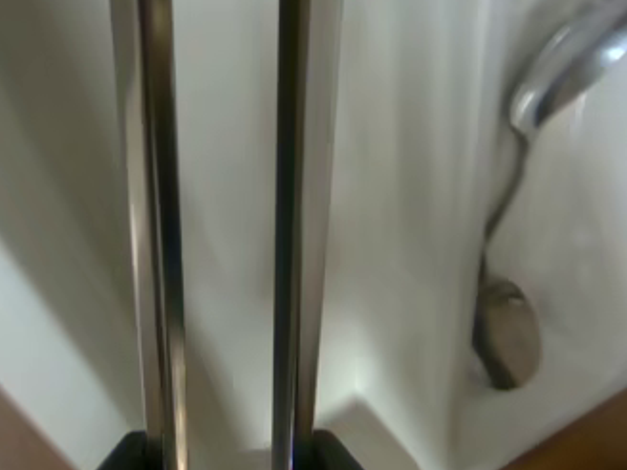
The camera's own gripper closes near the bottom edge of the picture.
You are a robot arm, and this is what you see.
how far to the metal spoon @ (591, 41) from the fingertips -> About 0.169 m.
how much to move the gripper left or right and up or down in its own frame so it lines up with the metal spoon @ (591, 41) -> 0.107 m right and 0.046 m up.
